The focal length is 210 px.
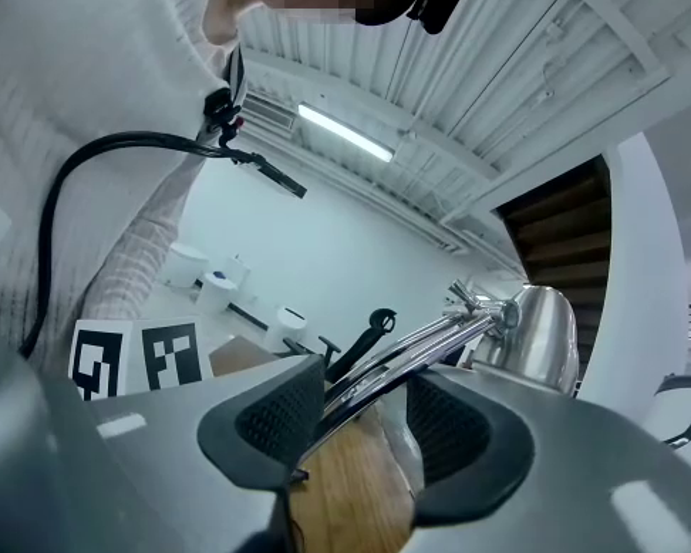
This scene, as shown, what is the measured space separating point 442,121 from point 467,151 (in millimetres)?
372

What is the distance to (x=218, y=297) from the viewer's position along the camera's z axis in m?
2.379

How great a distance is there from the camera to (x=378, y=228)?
3.128 meters

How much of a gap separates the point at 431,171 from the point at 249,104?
2.724 meters

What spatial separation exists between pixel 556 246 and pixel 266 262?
11.501ft

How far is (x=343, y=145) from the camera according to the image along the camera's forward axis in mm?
2623

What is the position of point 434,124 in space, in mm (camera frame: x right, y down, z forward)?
(807, -1398, 1592)

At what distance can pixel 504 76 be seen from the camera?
851mm

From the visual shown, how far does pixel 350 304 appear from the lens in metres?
3.090

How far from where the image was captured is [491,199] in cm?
175.5

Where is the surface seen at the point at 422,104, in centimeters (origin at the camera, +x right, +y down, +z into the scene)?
(57.0, -129.6, 126.1)

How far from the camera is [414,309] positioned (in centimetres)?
312.4

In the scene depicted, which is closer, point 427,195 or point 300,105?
point 300,105

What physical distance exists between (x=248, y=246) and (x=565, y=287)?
3.958 meters

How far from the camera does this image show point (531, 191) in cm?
148.3

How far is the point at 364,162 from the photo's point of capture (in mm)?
2754

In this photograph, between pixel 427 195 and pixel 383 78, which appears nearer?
pixel 383 78

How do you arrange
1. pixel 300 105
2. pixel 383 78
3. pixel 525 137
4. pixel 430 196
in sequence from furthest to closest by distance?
pixel 430 196
pixel 300 105
pixel 383 78
pixel 525 137

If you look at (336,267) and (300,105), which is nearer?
(300,105)

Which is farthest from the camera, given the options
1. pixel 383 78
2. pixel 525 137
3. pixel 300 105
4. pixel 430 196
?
pixel 430 196

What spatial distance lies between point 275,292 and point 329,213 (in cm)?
137.8

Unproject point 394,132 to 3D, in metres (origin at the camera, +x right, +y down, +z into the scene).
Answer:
(0.508, -1.533, 1.960)

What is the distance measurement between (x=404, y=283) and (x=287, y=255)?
175.6 centimetres
